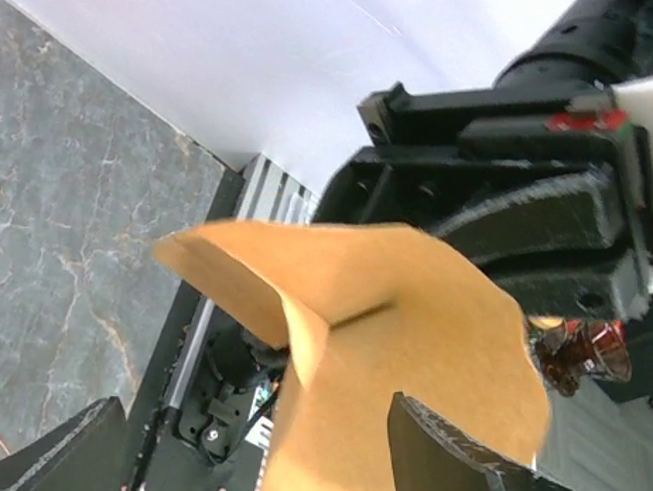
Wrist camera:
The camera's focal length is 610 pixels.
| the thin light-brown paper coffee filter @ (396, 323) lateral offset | 4.0 centimeters to the right |
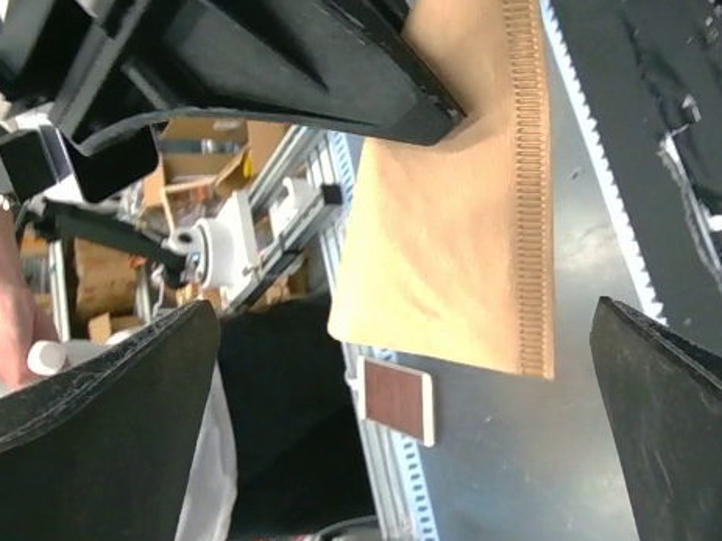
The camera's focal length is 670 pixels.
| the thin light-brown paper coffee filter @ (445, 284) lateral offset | 1.1 centimeters to the right |
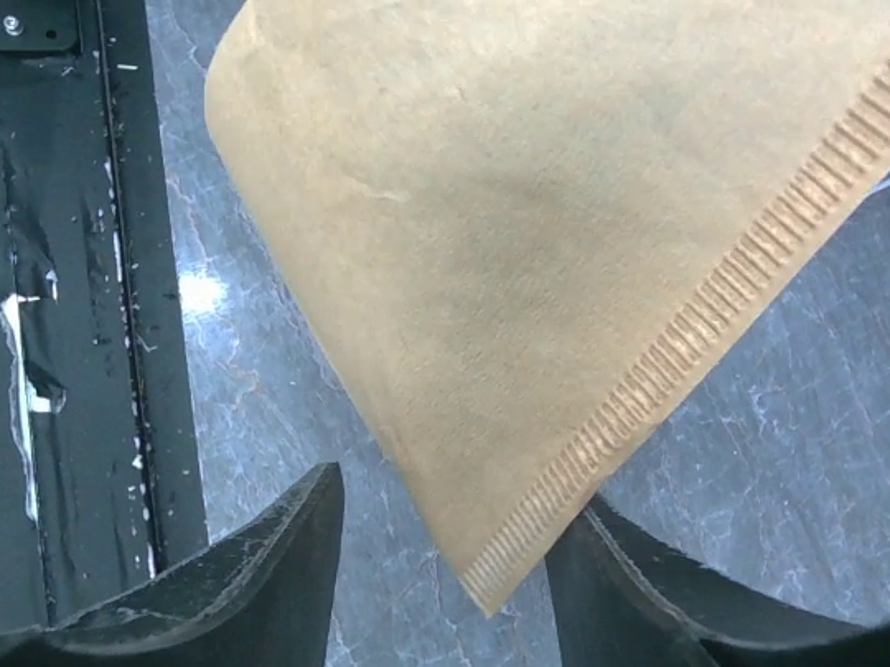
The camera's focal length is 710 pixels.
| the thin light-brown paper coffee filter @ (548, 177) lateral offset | 1.7 centimeters to the right |
